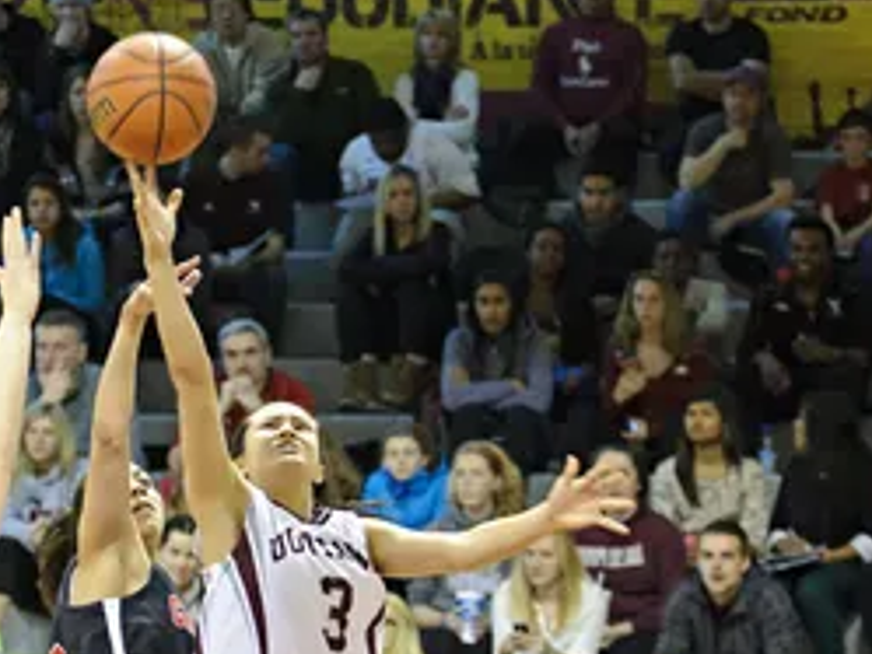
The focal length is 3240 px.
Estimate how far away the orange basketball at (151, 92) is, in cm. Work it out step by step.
Endpoints: (150, 32), (150, 169)
Actual size ≈ 28.7 cm
Size in the image = 169 − 32 = 137 px
Distance from the camera = focal length × actual size ÷ size in the image = 3240 × 28.7 ÷ 137 = 678.7 cm
